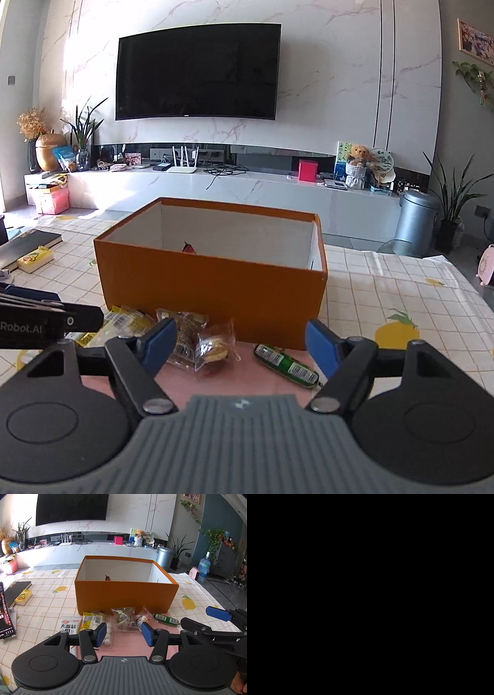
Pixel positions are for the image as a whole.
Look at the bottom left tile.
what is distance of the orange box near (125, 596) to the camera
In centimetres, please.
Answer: The camera is 29.7 cm from the orange box near (125, 596).
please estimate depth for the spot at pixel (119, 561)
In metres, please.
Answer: The camera is 0.448 m from the spot at pixel (119, 561).
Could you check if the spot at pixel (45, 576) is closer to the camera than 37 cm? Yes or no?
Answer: No.
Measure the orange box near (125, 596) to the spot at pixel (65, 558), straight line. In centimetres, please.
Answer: approx 161.7 cm
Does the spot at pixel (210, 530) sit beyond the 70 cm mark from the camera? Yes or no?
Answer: Yes.
